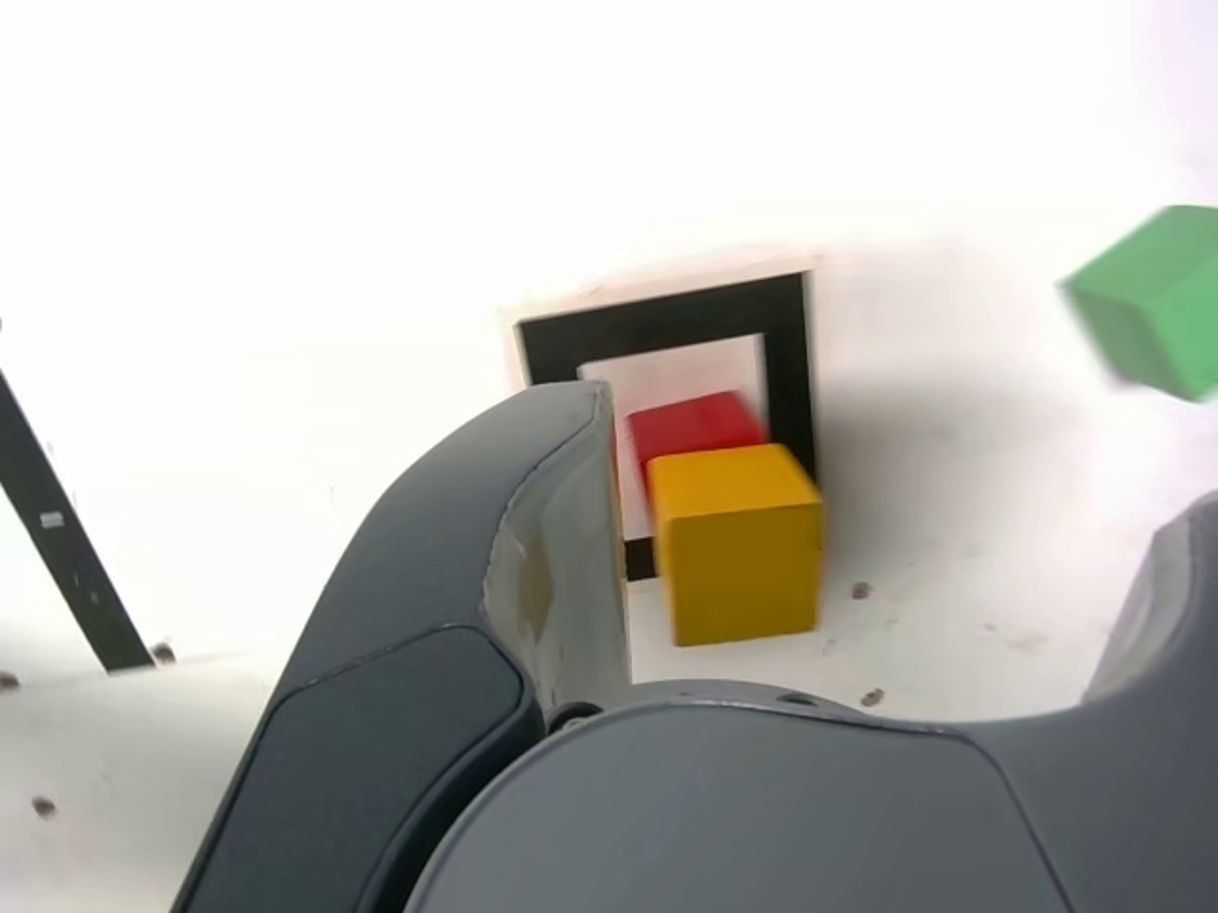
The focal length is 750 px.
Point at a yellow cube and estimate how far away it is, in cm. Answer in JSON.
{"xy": [737, 537], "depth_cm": 19.7}
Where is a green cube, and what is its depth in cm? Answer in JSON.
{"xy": [1154, 301], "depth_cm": 21.4}
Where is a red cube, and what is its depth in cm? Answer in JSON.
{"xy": [687, 425], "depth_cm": 24.4}
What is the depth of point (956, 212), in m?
0.239
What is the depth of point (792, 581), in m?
0.203
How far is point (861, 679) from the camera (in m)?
0.311
